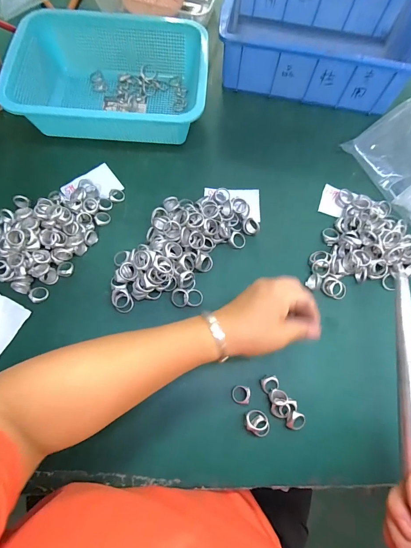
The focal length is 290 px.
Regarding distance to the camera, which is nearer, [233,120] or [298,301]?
[298,301]

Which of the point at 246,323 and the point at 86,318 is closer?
the point at 246,323

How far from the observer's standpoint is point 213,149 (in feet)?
1.53

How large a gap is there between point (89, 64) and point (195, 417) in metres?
0.56

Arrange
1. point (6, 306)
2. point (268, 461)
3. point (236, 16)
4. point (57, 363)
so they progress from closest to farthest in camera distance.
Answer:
point (57, 363)
point (268, 461)
point (6, 306)
point (236, 16)

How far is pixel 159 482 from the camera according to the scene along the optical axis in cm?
29.7

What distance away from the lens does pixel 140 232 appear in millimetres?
398

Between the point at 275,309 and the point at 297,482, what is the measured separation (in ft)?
0.65

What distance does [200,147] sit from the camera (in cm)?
46.4

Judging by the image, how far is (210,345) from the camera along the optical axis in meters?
0.26

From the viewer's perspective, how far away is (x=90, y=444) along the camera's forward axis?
311 mm

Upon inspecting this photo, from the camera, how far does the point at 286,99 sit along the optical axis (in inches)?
19.39

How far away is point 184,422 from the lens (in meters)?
0.32

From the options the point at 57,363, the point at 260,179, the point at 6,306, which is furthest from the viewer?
the point at 260,179

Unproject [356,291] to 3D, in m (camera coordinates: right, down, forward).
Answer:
(0.200, 0.024, 0.379)

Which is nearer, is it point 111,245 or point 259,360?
point 259,360

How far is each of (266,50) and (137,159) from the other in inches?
9.53

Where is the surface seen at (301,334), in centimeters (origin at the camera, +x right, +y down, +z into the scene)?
(9.9, 6.3, 29.4)

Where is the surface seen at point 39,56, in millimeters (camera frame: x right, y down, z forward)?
(-244, -319, 438)

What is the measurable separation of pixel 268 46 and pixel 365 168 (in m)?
0.22

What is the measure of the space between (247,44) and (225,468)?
0.55 m

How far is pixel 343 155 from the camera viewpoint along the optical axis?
45.2cm

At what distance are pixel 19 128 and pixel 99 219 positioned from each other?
21.7cm
